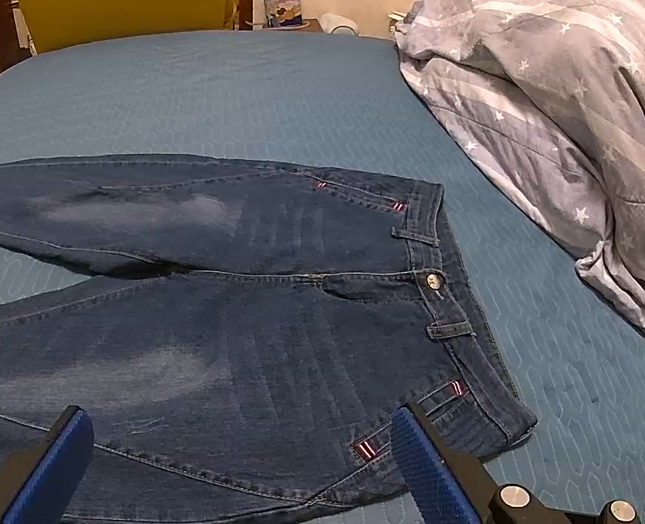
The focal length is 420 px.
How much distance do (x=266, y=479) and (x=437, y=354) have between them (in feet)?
0.64

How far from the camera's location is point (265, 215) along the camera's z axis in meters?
0.51

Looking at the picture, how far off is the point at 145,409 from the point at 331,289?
213 millimetres

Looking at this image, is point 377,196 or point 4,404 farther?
point 377,196

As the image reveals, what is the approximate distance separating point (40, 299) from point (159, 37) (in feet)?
4.34

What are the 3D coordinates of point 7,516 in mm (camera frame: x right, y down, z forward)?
(-58, 48, 52)

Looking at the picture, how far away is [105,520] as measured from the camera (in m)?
0.23

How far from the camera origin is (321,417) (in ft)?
1.07

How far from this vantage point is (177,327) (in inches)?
14.62

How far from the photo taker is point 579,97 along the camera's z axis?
1.601ft

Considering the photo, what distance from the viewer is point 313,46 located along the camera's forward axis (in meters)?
1.28

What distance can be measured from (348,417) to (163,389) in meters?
0.16

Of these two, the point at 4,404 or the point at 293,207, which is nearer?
the point at 4,404

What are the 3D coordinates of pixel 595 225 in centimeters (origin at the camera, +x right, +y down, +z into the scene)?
(40.7, -6.2, 52.3)

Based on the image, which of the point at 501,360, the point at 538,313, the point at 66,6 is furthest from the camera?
the point at 66,6

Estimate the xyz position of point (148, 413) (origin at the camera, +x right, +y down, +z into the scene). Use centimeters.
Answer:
(-13.9, 12.4, 30.6)

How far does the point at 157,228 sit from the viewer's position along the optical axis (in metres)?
0.47

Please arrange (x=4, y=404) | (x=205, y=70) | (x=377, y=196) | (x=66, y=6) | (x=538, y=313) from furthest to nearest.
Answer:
(x=66, y=6) > (x=205, y=70) > (x=377, y=196) > (x=538, y=313) > (x=4, y=404)

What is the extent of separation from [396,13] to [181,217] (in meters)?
2.11

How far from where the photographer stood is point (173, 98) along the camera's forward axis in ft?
2.75

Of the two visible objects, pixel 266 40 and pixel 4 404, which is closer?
pixel 4 404

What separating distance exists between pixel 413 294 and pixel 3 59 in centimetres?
289.5

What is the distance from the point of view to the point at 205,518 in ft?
0.82
